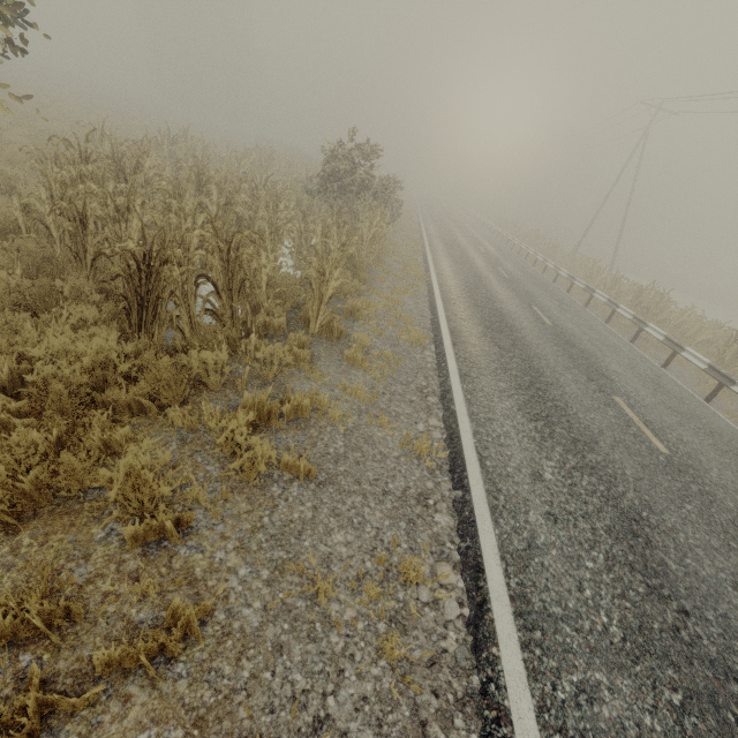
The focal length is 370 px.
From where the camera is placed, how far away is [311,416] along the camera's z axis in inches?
187

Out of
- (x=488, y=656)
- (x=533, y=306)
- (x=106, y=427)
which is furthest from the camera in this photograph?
(x=533, y=306)

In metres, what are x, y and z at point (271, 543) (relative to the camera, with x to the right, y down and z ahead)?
(-0.83, 1.50, 3.16)

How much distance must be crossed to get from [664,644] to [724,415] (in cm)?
943

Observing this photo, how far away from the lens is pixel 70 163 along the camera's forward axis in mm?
6770

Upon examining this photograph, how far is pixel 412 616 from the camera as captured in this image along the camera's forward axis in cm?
299

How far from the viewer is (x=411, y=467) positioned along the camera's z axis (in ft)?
14.7

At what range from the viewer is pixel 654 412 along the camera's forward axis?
25.0 feet

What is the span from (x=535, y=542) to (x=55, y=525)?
427cm

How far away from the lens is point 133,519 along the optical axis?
118 inches

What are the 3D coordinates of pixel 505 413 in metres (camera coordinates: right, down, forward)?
(2.18, 0.71, 5.89)

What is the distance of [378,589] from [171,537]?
1.70 m

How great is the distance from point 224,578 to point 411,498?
2.00m

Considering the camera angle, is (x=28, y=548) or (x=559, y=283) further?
(x=559, y=283)

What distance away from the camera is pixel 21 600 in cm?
239

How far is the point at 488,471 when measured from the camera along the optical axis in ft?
15.0

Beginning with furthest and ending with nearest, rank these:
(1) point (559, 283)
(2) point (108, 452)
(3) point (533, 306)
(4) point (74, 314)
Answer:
(1) point (559, 283) > (3) point (533, 306) > (4) point (74, 314) > (2) point (108, 452)

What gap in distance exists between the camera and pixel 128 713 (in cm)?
208

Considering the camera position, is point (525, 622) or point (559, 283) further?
point (559, 283)

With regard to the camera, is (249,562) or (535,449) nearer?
(249,562)
